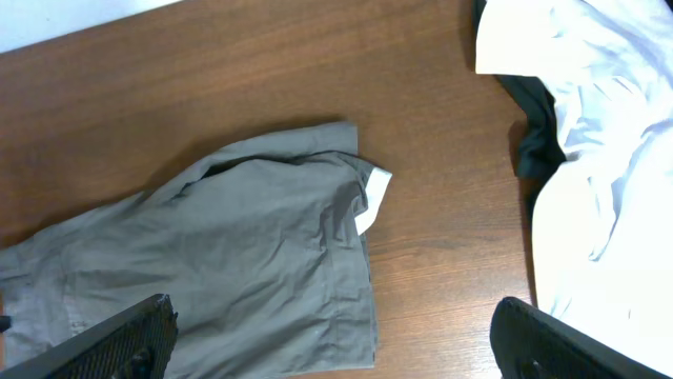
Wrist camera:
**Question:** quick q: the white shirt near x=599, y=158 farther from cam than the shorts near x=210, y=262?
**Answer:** no

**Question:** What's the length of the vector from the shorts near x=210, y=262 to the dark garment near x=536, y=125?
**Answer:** They're about 45.3 centimetres apart.

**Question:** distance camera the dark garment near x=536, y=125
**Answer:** Close to 41.0 centimetres.

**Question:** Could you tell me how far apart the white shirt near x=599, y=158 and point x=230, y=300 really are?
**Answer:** Close to 47.6 centimetres.

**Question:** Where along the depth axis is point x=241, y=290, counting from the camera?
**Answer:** Roughly 45.6 centimetres from the viewpoint.

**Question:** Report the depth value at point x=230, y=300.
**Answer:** Its depth is about 45.7 centimetres.

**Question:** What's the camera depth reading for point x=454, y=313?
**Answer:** Somewhere near 42.1 centimetres.

